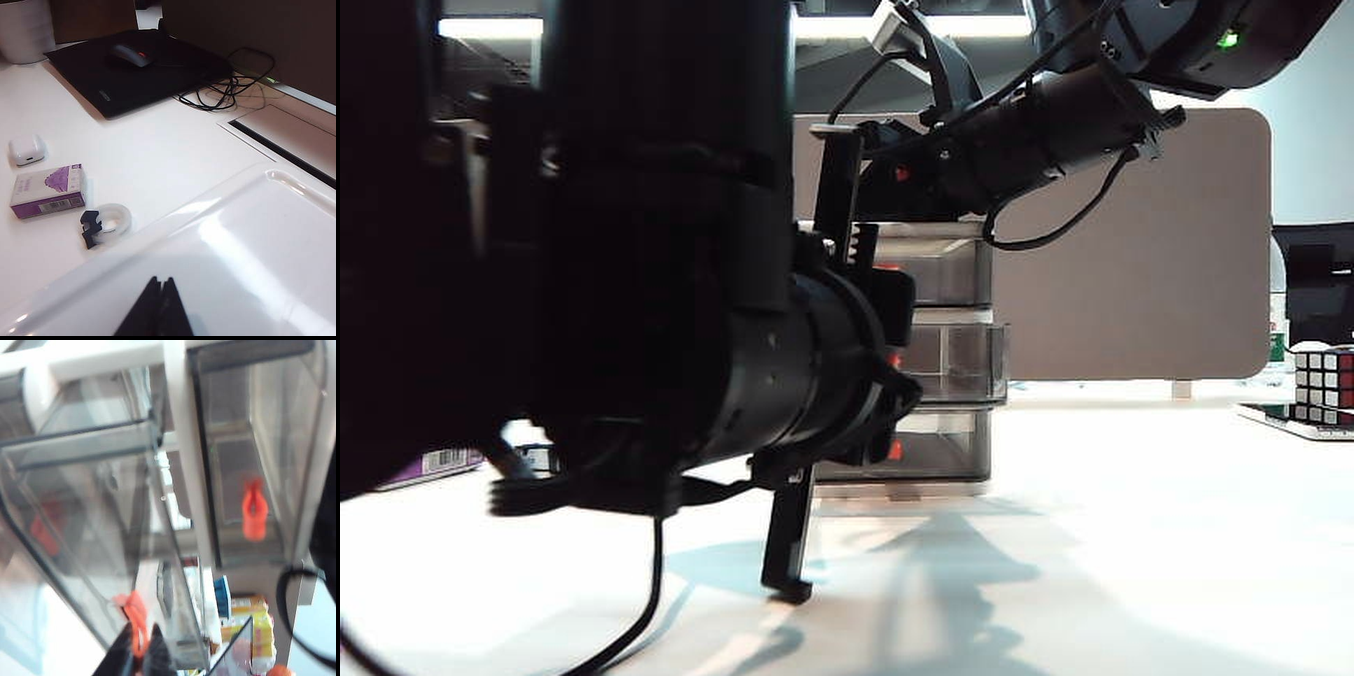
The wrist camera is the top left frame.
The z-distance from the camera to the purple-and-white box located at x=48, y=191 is 14.3 inches.
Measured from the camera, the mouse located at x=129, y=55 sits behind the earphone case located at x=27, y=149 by 7.2 inches.
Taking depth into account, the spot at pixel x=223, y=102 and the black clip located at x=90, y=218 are 12.1 inches apart.
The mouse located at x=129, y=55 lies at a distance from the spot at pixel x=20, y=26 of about 11.1 inches.
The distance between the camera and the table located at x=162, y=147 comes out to 17.9 inches.
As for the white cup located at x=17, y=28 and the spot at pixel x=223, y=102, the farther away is the white cup located at x=17, y=28.
